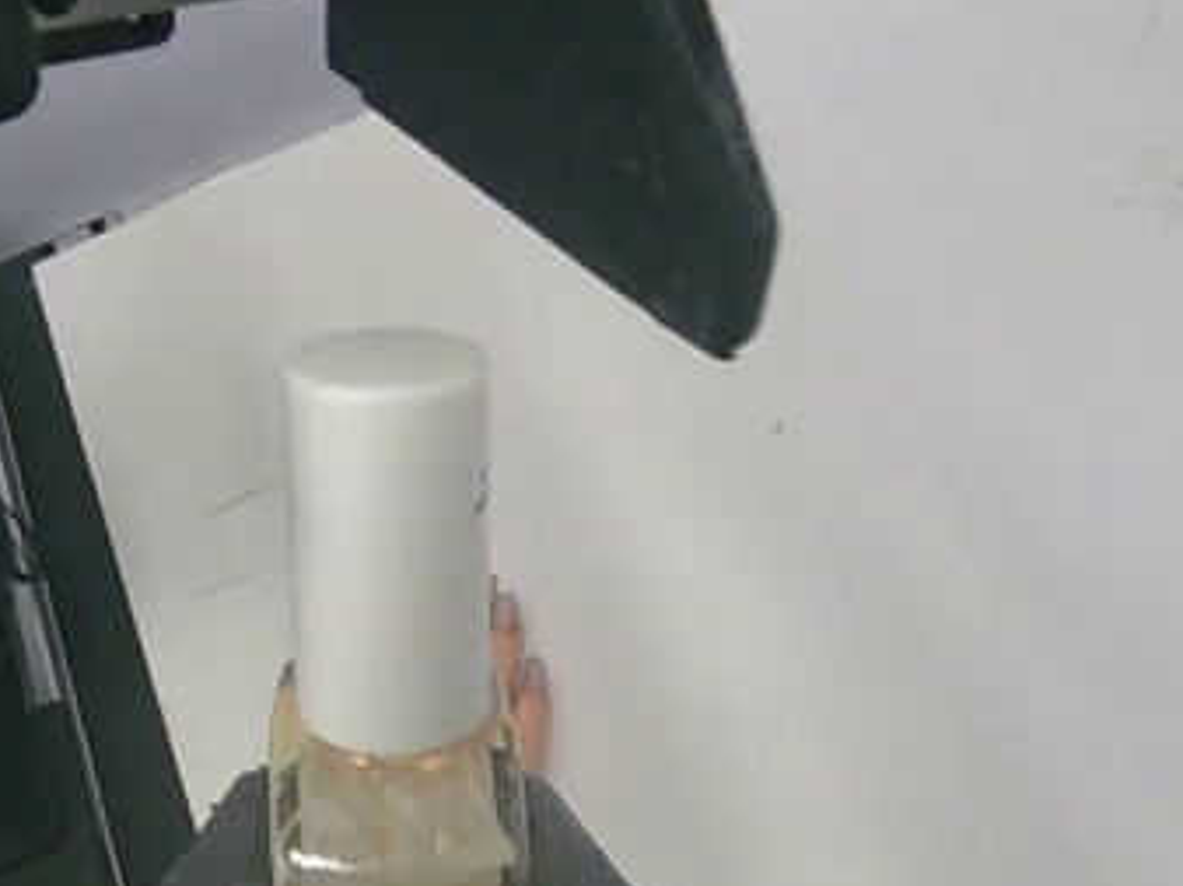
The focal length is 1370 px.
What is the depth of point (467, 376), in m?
0.099
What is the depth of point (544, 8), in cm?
12.8
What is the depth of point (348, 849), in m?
0.107
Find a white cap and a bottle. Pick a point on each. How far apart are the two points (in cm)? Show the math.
White cap: pixel (386, 400), depth ≈ 9.8 cm
Bottle: pixel (400, 831), depth ≈ 10.6 cm
Difference in the image plane ≈ 3.2 cm
Depth difference = 10.6 − 9.8 = 0.8 cm
Straight-line distance = √(difference in the image plane² + depth difference²) = √(3.2² + 0.8²) = 3.3 cm
